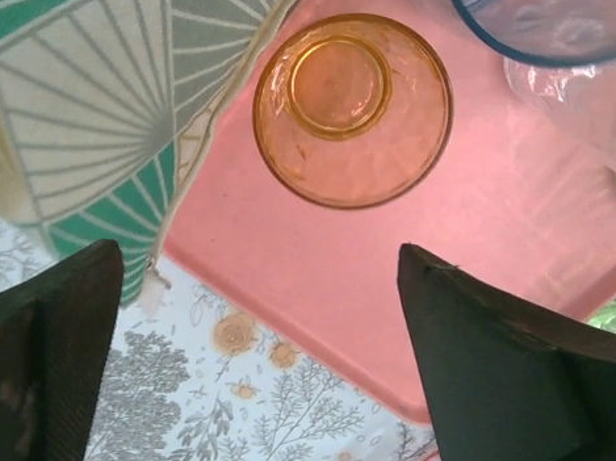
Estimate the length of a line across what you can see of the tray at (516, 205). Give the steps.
Real size ~ 22.0 cm
Edge pixels: (208, 281), (506, 86)
Size in pixels = sqrt((506 - 208)**2 + (281 - 86)**2) = 356 px
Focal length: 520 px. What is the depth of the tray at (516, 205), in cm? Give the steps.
Distance from the camera = focal length * real size / size in pixels = 520 * 22.0 / 356 = 32.1 cm
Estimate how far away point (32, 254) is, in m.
0.358
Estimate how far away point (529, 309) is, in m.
0.093
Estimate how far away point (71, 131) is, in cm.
19.8
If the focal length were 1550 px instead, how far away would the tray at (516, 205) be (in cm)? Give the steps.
Distance from the camera = focal length * real size / size in pixels = 1550 * 22.0 / 356 = 95.8 cm
